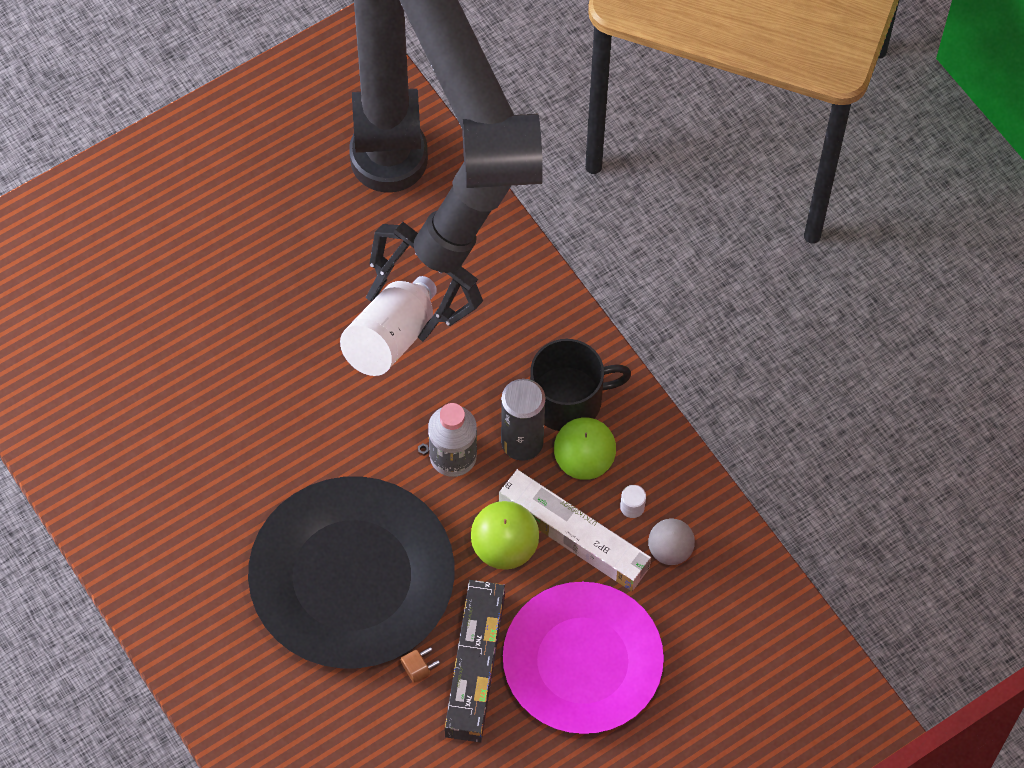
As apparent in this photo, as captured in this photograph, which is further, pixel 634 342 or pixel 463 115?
pixel 634 342

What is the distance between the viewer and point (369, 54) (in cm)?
332.2

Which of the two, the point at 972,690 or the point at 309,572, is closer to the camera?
the point at 309,572

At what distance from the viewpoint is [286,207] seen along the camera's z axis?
355.9cm

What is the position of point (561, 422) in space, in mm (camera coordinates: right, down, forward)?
(62, 48, 3399)

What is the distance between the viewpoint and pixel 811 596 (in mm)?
3329

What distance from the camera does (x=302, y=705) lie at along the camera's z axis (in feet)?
10.707

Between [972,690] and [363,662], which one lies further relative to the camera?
[972,690]

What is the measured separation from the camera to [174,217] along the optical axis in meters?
3.552

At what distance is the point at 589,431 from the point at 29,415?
70.7cm

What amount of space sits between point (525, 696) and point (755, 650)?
287mm

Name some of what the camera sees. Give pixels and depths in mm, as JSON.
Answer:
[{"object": "bottle", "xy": [388, 326], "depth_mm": 3174}, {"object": "can", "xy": [522, 419], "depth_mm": 3290}]

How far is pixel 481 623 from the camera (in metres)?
3.272

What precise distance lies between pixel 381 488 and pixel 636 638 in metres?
0.368

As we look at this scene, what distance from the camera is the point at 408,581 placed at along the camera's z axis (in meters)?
3.329

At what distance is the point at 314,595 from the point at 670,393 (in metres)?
1.160

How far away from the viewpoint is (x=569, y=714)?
3250mm

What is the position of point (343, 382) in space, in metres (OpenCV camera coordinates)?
(-0.213, -0.002, 3.450)
